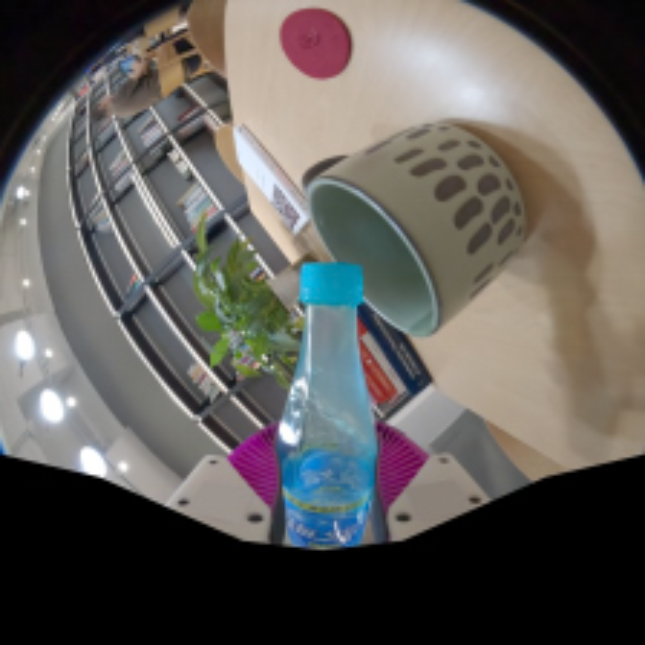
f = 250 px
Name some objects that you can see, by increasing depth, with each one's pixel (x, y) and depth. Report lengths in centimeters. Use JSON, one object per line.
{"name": "beige ceramic pot", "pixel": [430, 217], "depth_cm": 8.1}
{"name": "book", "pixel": [254, 159], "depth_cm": 39.2}
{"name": "book", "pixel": [395, 346], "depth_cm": 43.8}
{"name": "wooden chair", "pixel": [226, 148], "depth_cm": 67.0}
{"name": "book", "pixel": [133, 283], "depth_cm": 161.0}
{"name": "gray bookshelf", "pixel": [136, 240], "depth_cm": 171.7}

